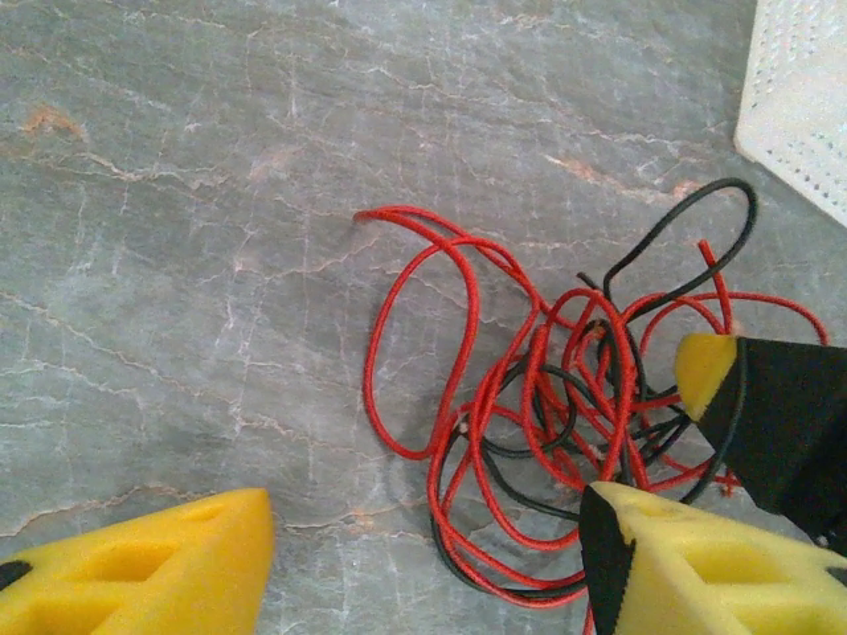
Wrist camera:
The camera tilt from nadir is 28 degrees.
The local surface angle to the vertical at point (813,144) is 17 degrees.
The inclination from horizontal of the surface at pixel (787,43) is 75 degrees.
